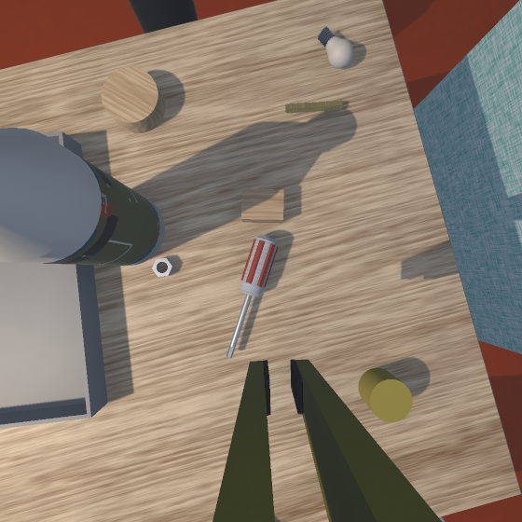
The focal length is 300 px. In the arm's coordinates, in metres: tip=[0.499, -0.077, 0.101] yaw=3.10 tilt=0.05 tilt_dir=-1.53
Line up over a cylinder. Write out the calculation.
Cylinder: at (385, 394)
Where the gripper would land: (269, 326)
Gap right in the picture: about 0.093 m
Gap up in the picture: about -0.054 m
Picture right, in the arm's axes = (cos(yaw), sin(yaw)) = (cos(3.10), sin(3.10)) = (-0.999, 0.042)
Picture up, in the arm's axes = (-sin(yaw), cos(yaw)) = (-0.042, -0.999)
Move = gap right * picture right + gap up * picture up = 0.093 * (-0.999, 0.042) + (-0.054) * (-0.042, -0.999) = (-0.091, 0.058) m
Goal = tip + move = (0.499, -0.077) + (-0.091, 0.058) = (0.408, -0.019) m
Length of the move = sqrt((-0.091)^2 + 0.058^2) = 0.108 m
Lined up to begin with (within 0.02 m)? 0.108 >= 0.02, so no
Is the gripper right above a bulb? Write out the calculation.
Bulb: at (336, 48)
Where the gripper would land: (269, 326)
Gap right in the picture: about 0.066 m
Gap up in the picture: about 0.246 m
Picture right, in the arm's axes = (cos(yaw), sin(yaw)) = (cos(3.10), sin(3.10)) = (-0.999, 0.042)
Picture up, in the arm's axes = (-sin(yaw), cos(yaw)) = (-0.042, -0.999)
Move = gap right * picture right + gap up * picture up = 0.066 * (-0.999, 0.042) + 0.246 * (-0.042, -0.999) = (-0.076, -0.243) m
Goal = tip + move = (0.499, -0.077) + (-0.076, -0.243) = (0.423, -0.320) m
Length of the move = sqrt((-0.076)^2 + (-0.243)^2) = 0.255 m
Lined up (within 0.02 m)? 0.255 >= 0.02, so no
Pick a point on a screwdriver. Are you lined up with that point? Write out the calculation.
Screwdriver: at (254, 278)
Where the gripper would land: (269, 326)
Gap right in the picture: about -0.012 m
Gap up in the picture: about 0.046 m
Picture right, in the arm's axes = (cos(yaw), sin(yaw)) = (cos(3.10), sin(3.10)) = (-0.999, 0.042)
Picture up, in the arm's axes = (-sin(yaw), cos(yaw)) = (-0.042, -0.999)
Move = gap right * picture right + gap up * picture up = -0.012 * (-0.999, 0.042) + 0.046 * (-0.042, -0.999) = (0.010, -0.046) m
Goal = tip + move = (0.499, -0.077) + (0.010, -0.046) = (0.509, -0.123) m
Length of the move = sqrt(0.010^2 + (-0.046)^2) = 0.047 m
Lined up (within 0.02 m)? 0.047 >= 0.02, so no
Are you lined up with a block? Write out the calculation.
Block: at (262, 205)
Where the gripper would land: (269, 326)
Gap right in the picture: about -0.004 m
Gap up in the picture: about 0.109 m
Picture right, in the arm's axes = (cos(yaw), sin(yaw)) = (cos(3.10), sin(3.10)) = (-0.999, 0.042)
Picture up, in the arm's axes = (-sin(yaw), cos(yaw)) = (-0.042, -0.999)
Move = gap right * picture right + gap up * picture up = -0.004 * (-0.999, 0.042) + 0.109 * (-0.042, -0.999) = (-0.001, -0.109) m
Goal = tip + move = (0.499, -0.077) + (-0.001, -0.109) = (0.498, -0.186) m
Length of the move = sqrt((-0.001)^2 + (-0.109)^2) = 0.109 m
Lined up (within 0.02 m)? 0.109 >= 0.02, so no
